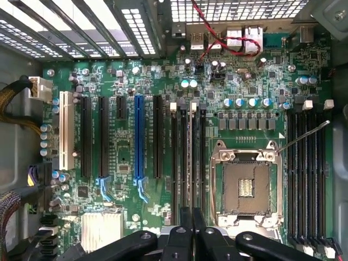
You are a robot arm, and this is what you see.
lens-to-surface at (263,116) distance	23.3 centimeters
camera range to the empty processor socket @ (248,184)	23.2 centimeters
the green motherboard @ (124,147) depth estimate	24.3 centimeters
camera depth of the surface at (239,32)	20.7 centimeters
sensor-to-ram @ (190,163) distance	23.3 centimeters
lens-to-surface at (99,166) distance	23.8 centimeters
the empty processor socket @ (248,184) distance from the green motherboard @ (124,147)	14.3 centimeters
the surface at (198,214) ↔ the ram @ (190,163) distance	10.8 centimeters
